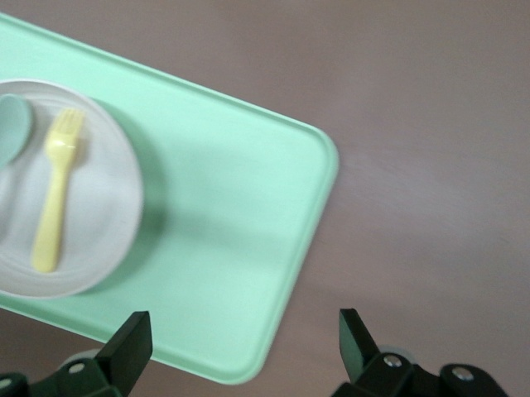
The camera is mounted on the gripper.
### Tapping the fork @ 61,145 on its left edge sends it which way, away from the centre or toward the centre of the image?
toward the centre

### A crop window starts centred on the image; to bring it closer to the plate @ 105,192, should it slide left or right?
left

